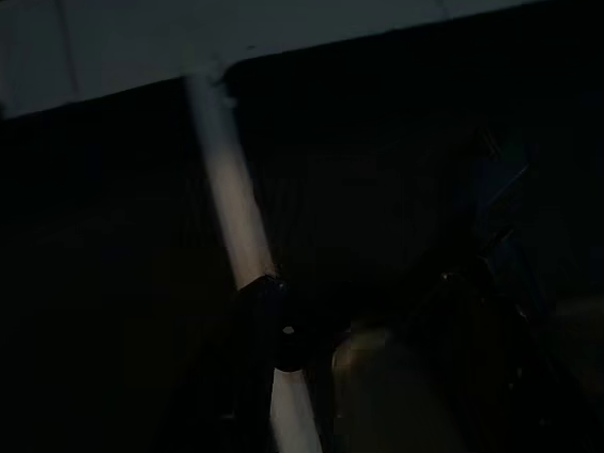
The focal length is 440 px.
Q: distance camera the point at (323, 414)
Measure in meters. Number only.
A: 0.680
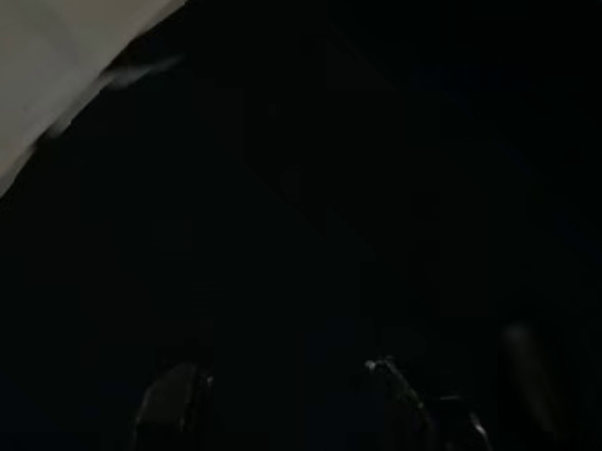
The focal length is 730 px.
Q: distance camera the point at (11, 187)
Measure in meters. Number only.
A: 0.672
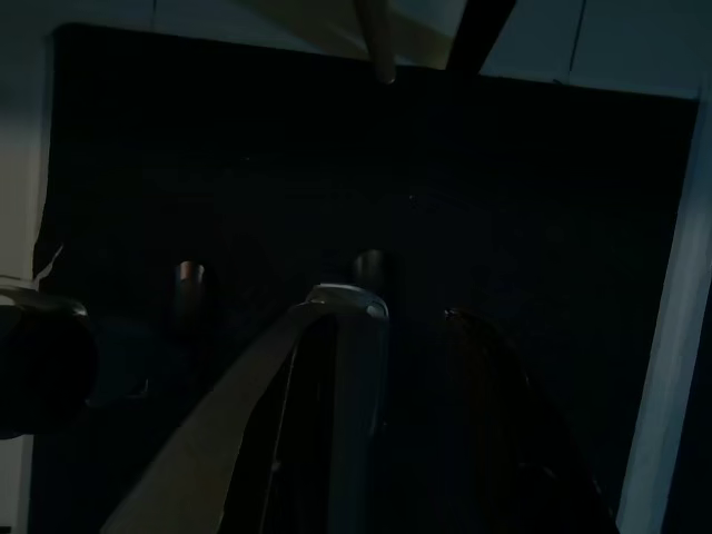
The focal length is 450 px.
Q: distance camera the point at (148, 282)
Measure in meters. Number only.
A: 0.676
